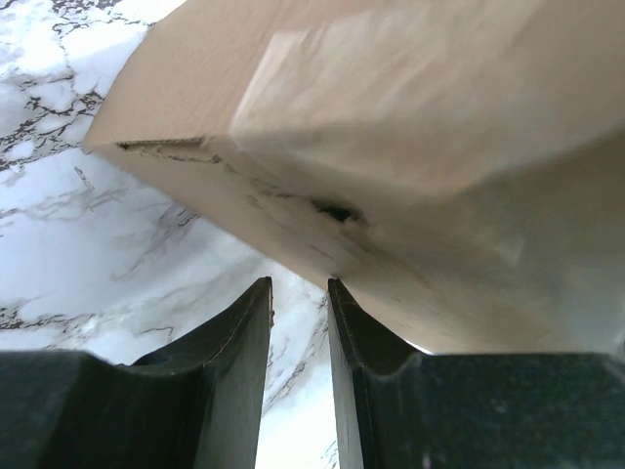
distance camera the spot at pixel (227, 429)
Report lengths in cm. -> Approximately 7.3 cm.
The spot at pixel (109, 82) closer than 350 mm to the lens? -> Yep.
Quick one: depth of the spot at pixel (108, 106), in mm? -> Approximately 143 mm.
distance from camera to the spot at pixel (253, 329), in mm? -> Approximately 101 mm.
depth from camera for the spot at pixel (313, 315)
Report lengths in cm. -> Approximately 24.6 cm.
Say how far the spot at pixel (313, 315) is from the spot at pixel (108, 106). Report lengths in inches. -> Approximately 6.4 in.
